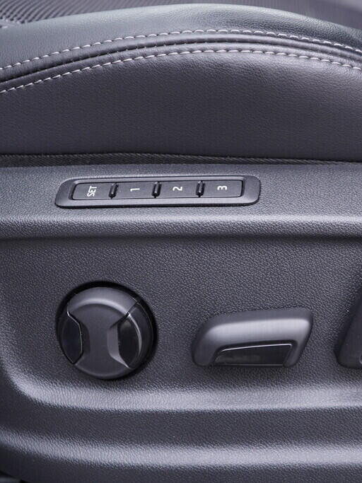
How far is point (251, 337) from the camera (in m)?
0.33
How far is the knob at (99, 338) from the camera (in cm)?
34.7
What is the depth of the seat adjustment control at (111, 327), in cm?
34.7
